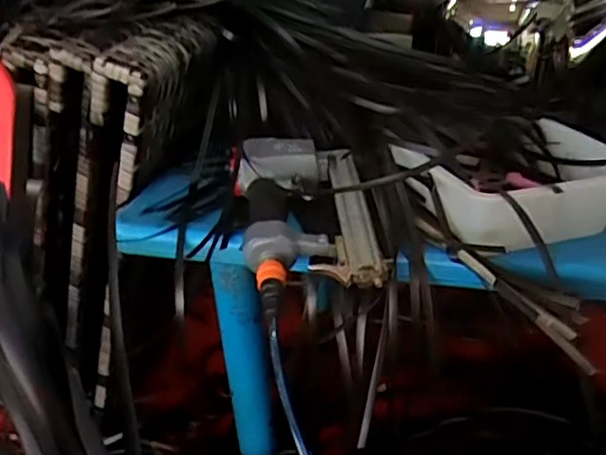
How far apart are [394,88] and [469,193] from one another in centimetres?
24.8

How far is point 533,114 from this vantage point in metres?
0.738

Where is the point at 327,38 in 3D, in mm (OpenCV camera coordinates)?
(34, -258, 822)

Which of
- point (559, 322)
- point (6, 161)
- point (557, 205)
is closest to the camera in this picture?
point (559, 322)

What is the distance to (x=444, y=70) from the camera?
787 millimetres

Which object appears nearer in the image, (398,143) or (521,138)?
(398,143)

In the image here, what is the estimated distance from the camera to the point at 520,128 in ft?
2.411

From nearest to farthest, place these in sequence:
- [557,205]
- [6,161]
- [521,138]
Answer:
[557,205] < [521,138] < [6,161]

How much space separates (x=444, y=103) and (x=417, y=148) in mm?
148

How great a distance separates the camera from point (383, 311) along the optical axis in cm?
60.0

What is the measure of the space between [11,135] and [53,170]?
0.224 feet

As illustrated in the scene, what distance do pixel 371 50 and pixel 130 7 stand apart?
1.072ft

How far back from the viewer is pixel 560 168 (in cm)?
69.4

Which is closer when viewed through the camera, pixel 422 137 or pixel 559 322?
pixel 559 322

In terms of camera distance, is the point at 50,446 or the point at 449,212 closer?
the point at 50,446

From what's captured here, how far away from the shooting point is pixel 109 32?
77.8 centimetres

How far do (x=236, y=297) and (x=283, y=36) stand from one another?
342mm

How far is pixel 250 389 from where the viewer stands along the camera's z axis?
88.8 centimetres

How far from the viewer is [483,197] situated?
56.4cm

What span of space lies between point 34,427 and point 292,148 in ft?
1.732

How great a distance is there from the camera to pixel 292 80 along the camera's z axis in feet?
2.635

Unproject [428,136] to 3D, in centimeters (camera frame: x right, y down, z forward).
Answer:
(13.8, -10.0, 65.9)

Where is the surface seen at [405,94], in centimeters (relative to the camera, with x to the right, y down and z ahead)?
(13.2, -17.0, 77.0)
